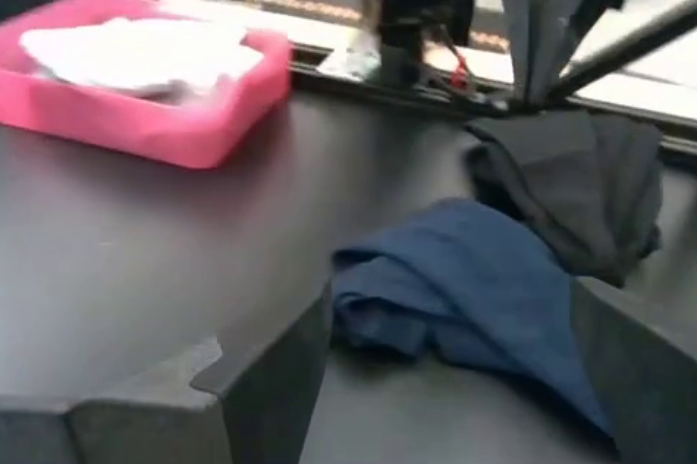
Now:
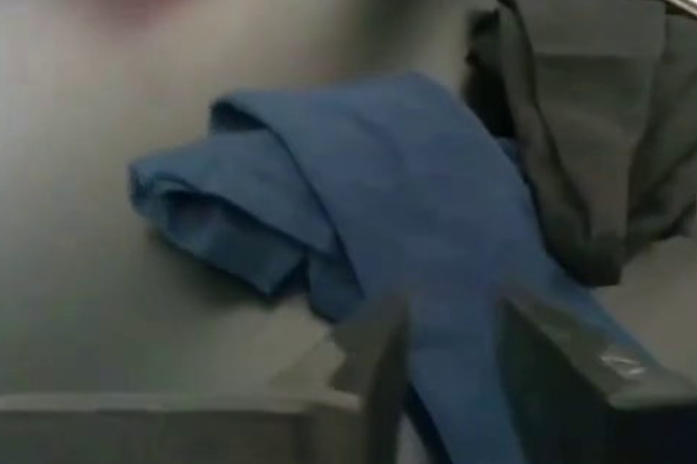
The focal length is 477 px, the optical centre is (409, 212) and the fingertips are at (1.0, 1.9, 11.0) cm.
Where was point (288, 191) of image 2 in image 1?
[414, 287]
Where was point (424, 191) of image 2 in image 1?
[491, 265]
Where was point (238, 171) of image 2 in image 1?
[382, 281]
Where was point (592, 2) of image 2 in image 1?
[541, 123]
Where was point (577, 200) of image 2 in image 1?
[579, 242]
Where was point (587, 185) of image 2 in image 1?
[581, 232]
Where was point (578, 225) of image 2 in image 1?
[586, 255]
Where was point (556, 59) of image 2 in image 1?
[533, 164]
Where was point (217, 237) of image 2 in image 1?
[380, 323]
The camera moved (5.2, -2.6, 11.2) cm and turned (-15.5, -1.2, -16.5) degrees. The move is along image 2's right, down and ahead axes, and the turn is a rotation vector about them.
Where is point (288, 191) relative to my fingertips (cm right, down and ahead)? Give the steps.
Match in image 1: (414, 287)
Lens distortion: small
Corrected for the turn = (414, 287) rotated by (15.5, 1.2, 16.5) degrees = (421, 159)
Disparity in x = 421 − 288 = 133 px
Pixels from centre = 421 − 409 = 12 px
Depth = (focal length × move right − pixels from centre × move ahead) / disparity = (477 × 5.2 − 12 × 11.2) / 133 = (2480.4 − 134.4) / 133 = 2346 / 133 = 17.6 cm
Right of the camera = (x − centre x) × depth / focal length = (288 − 409) × 17.6 / 477 = -4.5 cm
Down from the camera = (y − centre y) × depth / focal length = (191 − 212) × 17.6 / 477 = -0.8 cm
From the fingertips = (right, down, depth) − fingertips = (-4.5, -0.8, 17.6) − (1.0, 1.9, 11.0) = (-5.5, -2.7, 6.6) cm
Between the fingers? no
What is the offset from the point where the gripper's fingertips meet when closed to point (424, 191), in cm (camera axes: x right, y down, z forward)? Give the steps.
Match in image 1: (491, 265)
Lens distortion: small
Corrected for the turn = (491, 265) rotated by (15.5, 1.2, 16.5) degrees = (501, 160)
Disparity in x = 501 − 424 = 77 px
Pixels from centre = 501 − 409 = 92 px
Depth = (focal length × move right − pixels from centre × move ahead) / disparity = (477 × 5.2 − 92 × 11.2) / 77 = (2480.4 − 1030.4) / 77 = 1450 / 77 = 18.8 cm
Right of the camera = (x − centre x) × depth / focal length = (424 − 409) × 18.8 / 477 = 0.6 cm
Down from the camera = (y − centre y) × depth / focal length = (191 − 212) × 18.8 / 477 = -0.8 cm
From the fingertips = (right, down, depth) − fingertips = (0.6, -0.8, 18.8) − (1.0, 1.9, 11.0) = (-0.4, -2.7, 7.8) cm
Between the fingers? no
